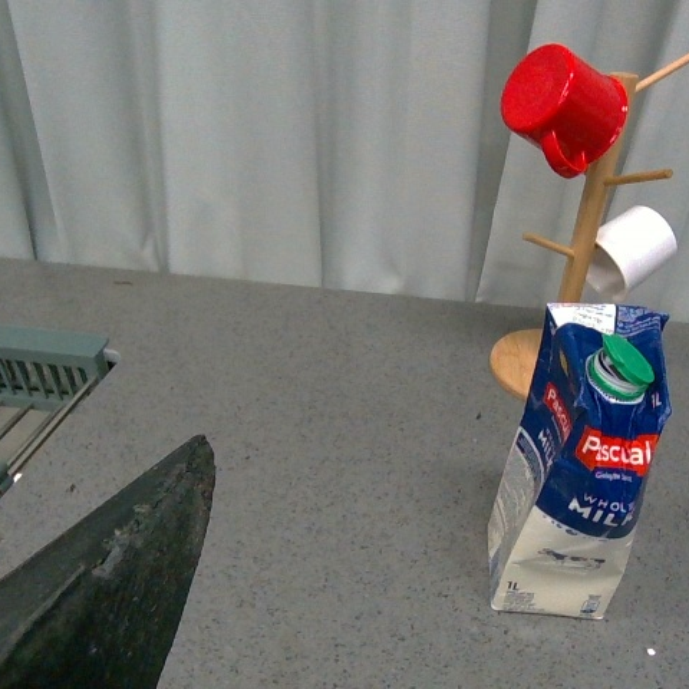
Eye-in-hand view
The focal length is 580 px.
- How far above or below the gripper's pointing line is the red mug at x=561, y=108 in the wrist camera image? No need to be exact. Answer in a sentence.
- Viewed through the wrist-mounted camera, the red mug at x=561, y=108 is displaced vertically from the gripper's boresight by 16 millimetres up.
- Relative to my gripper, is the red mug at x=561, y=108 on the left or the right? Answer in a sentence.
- The red mug at x=561, y=108 is positioned to the gripper's right.
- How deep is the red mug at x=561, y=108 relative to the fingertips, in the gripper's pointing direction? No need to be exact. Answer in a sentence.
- The red mug at x=561, y=108 lies ahead of the gripper tips, along the gripper axis, by 348 millimetres.
